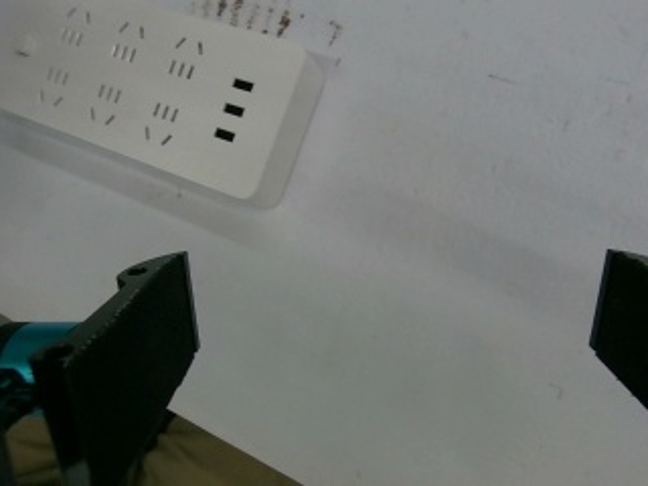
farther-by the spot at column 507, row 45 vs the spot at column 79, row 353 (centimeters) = 15.8
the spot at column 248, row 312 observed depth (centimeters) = 25.4
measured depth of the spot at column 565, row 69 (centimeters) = 21.2
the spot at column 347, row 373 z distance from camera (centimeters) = 23.3
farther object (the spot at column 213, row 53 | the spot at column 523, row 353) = spot at column 213, row 53
